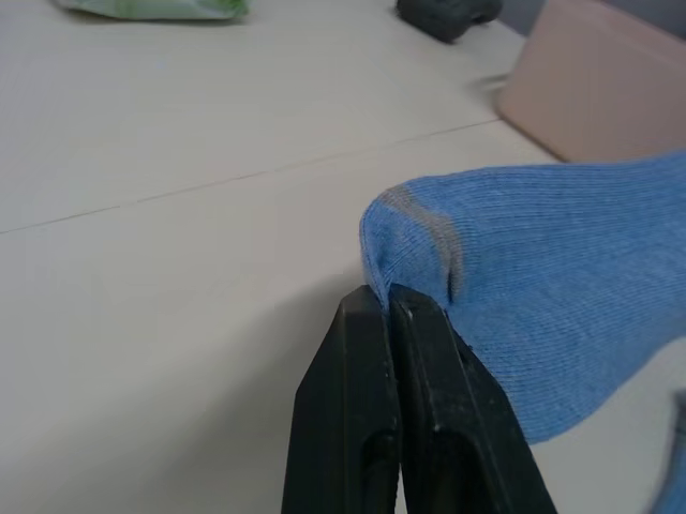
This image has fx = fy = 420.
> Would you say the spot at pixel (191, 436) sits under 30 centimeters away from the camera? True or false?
True
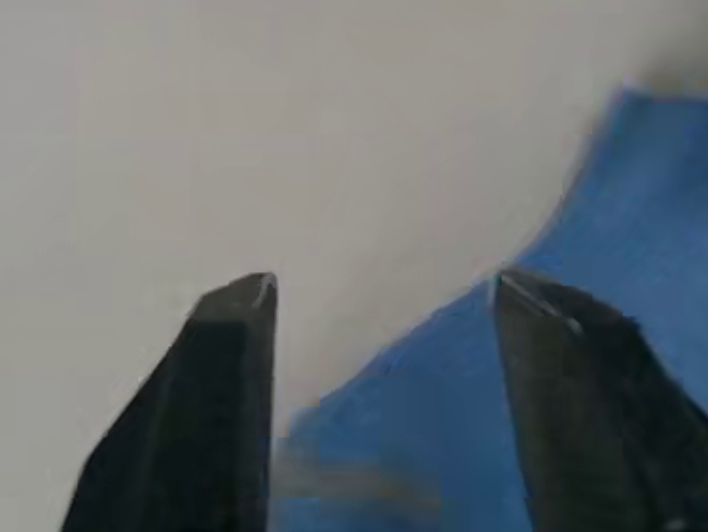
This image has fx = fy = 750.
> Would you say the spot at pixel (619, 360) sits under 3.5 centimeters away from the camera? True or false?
False
